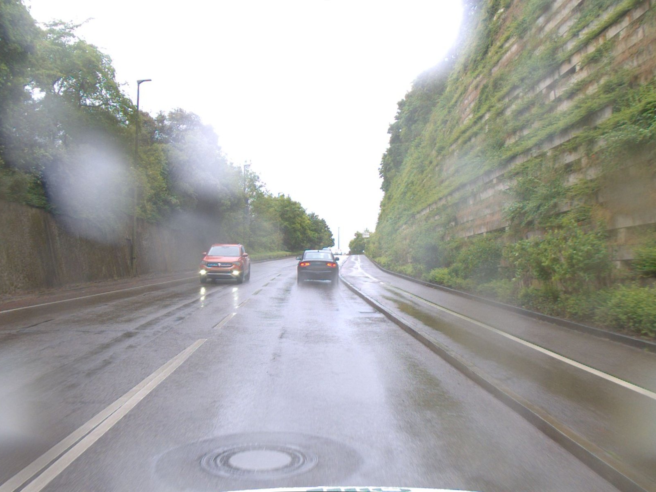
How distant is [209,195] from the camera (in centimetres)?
3741

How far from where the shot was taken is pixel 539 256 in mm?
13985

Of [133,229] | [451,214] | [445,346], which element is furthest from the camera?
[133,229]

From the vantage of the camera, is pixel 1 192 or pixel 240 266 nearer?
pixel 1 192

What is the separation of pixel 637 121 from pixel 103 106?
71.2 ft

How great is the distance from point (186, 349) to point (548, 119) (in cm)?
1308

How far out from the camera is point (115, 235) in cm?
2634

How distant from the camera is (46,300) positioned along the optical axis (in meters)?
18.3

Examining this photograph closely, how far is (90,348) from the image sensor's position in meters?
10.1

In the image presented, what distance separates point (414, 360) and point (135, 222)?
21.9 meters

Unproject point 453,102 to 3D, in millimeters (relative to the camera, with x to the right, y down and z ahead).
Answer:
(7316, -7995, 38666)

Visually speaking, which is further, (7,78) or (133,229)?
(133,229)

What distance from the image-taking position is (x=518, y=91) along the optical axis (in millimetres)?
22960

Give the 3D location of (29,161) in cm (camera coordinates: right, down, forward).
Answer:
(-933, -252, 2063)

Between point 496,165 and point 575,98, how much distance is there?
457 centimetres

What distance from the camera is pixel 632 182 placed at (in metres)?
12.8

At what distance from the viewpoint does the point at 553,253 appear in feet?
44.7

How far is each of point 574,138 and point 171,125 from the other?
85.9 feet

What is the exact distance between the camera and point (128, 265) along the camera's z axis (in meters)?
27.1

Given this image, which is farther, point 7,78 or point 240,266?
point 240,266

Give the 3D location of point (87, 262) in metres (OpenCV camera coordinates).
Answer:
(-8.40, 0.55, 23.07)

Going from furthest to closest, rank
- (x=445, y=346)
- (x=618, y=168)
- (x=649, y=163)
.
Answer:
(x=618, y=168) > (x=649, y=163) > (x=445, y=346)

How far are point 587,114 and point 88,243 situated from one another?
17.0m
